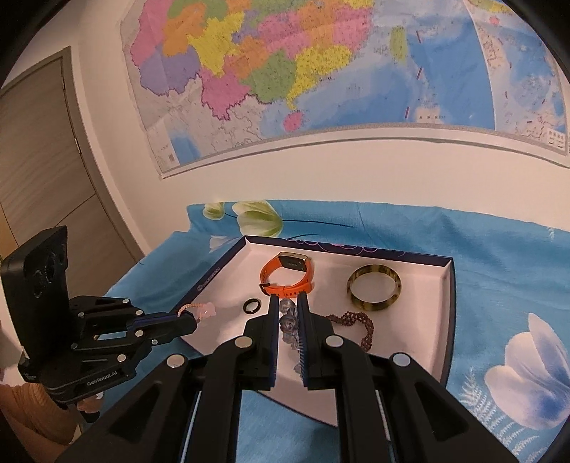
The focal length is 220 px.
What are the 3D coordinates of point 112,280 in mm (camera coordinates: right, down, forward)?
(-1053, 206, 1005)

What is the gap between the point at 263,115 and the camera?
0.968 ft

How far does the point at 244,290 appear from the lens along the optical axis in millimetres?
284

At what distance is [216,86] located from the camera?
296 millimetres

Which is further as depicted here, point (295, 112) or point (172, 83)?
point (172, 83)

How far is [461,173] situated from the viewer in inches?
7.62

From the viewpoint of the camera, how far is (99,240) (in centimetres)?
92.3

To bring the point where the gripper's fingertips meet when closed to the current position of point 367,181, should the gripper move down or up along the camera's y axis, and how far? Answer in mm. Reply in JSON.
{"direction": "up", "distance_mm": 127}

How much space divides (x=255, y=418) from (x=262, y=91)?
401 mm

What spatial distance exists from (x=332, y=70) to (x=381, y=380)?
0.301 metres

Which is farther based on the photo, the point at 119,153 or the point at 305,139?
the point at 119,153

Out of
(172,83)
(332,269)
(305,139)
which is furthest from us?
(172,83)

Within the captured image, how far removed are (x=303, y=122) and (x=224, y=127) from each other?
163 millimetres

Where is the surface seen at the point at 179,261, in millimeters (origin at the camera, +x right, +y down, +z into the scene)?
(-213, 30, 399)

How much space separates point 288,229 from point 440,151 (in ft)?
0.899

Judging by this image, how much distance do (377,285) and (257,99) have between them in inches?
12.23

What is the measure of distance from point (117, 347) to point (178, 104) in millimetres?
477

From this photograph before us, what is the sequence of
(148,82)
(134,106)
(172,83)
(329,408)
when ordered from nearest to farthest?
1. (329,408)
2. (172,83)
3. (148,82)
4. (134,106)

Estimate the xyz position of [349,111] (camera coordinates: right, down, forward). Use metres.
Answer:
(0.080, -0.171, 0.230)

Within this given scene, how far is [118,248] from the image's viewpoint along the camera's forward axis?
1039 mm

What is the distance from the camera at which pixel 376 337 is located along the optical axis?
7.07 inches

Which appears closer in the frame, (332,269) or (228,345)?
(228,345)

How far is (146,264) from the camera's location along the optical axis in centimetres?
43.1

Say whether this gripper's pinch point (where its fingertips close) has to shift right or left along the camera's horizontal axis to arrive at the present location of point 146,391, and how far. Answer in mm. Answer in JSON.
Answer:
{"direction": "left", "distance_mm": 45}

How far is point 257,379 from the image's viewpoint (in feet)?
0.209

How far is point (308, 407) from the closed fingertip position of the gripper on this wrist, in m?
0.100

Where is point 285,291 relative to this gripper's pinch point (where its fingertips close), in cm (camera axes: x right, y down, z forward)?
(-0.2, 1.4, 11.3)
